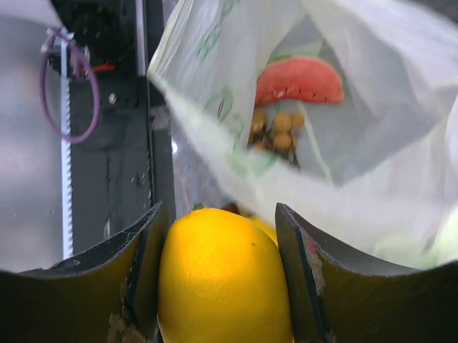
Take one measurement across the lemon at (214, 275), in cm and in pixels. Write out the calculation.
Actual size ≈ 5.1 cm
Opposite edges: (159, 275), (284, 275)
Size in pixels = 284 - 159 = 125 px
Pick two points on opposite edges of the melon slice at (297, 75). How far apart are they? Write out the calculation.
Actual size ≈ 5.8 cm
Opposite edges: (297, 57), (299, 99)
Size in pixels = √((299 - 297)² + (99 - 57)²) = 42 px
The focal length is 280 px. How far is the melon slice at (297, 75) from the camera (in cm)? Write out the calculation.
Depth = focal length · actual size / size in pixels = 280 · 5.8 / 42 = 38.7 cm
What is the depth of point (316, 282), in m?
0.083
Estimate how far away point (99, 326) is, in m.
0.065
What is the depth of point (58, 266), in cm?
7.3
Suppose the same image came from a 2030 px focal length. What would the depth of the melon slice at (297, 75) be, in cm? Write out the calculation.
Depth = focal length · actual size / size in pixels = 2030 · 5.8 / 42 = 280.3 cm
